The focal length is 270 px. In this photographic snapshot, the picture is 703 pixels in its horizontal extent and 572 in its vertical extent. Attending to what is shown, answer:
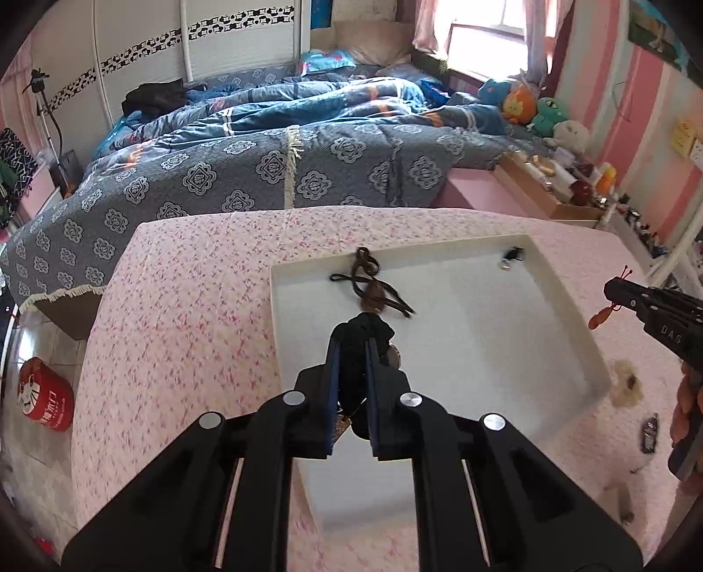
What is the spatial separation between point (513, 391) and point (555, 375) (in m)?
0.068

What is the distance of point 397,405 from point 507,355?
0.228 meters

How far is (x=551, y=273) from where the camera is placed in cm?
28.0

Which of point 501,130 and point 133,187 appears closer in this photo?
point 133,187

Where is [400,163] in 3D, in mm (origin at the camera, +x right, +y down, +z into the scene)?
(118, -287, 613)

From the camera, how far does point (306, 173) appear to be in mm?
586

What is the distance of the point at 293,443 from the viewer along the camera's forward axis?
0.062m

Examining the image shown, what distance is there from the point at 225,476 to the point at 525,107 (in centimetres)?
146.4

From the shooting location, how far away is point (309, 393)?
0.081 metres

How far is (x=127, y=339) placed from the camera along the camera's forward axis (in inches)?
8.54

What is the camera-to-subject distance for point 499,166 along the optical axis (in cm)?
63.5

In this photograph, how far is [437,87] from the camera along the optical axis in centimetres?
145.9

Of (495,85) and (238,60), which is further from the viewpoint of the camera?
(238,60)

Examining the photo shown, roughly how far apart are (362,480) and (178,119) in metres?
1.580

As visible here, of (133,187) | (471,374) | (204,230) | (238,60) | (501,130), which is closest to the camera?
(471,374)

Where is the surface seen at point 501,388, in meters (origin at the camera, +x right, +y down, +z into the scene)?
(0.145, 0.104, 0.220)

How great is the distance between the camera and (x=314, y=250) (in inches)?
12.26
